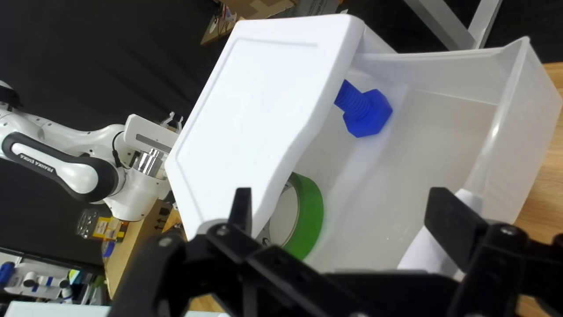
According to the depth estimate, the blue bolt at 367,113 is 308 millimetres from the camera.
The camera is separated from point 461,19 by 1503 millimetres.
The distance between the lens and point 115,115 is 1921 millimetres.
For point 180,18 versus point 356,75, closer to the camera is point 356,75.
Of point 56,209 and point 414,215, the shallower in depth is point 414,215.
